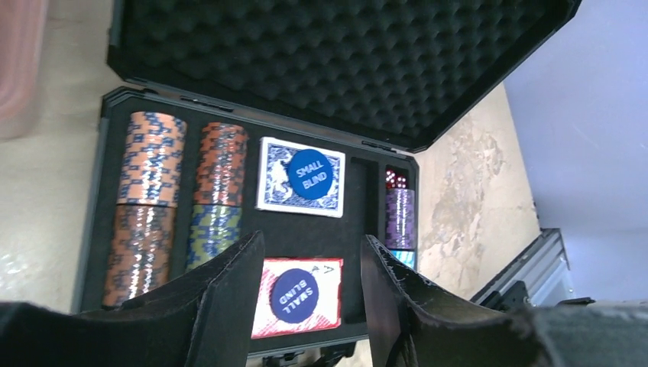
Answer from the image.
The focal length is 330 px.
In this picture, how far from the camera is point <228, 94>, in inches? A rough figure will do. 11 inches
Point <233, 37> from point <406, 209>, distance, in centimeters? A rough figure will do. 25 centimeters
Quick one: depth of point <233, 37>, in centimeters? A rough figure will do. 25 centimeters
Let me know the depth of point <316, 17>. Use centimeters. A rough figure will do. 24 centimeters
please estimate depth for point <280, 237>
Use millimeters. 298 millimeters
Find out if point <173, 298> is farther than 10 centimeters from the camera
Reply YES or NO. NO
